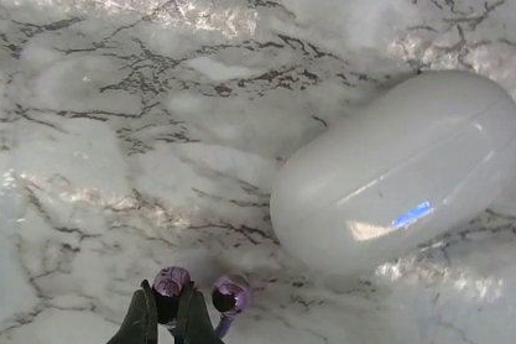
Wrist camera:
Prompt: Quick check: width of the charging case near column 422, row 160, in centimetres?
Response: 3.8 centimetres.

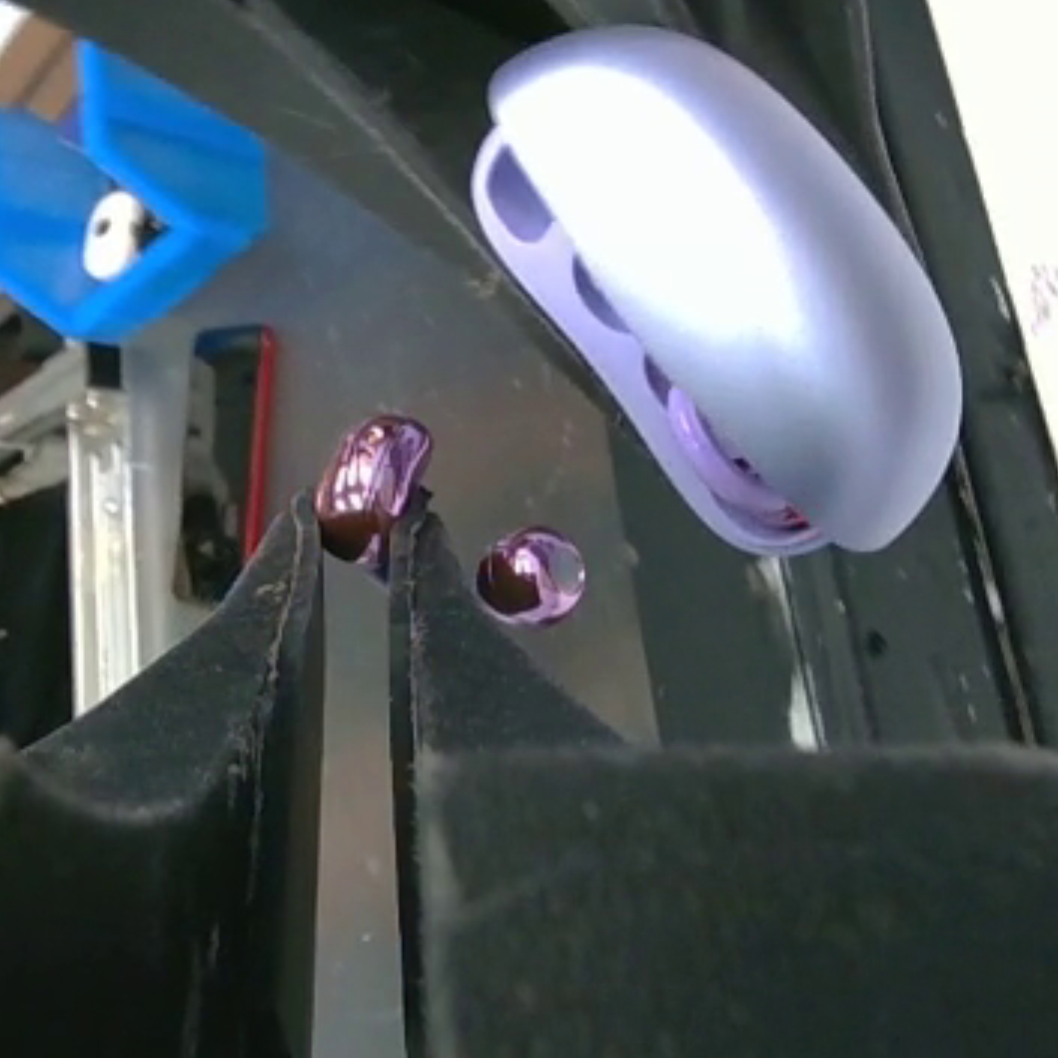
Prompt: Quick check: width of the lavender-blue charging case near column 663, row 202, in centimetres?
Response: 5.8 centimetres.

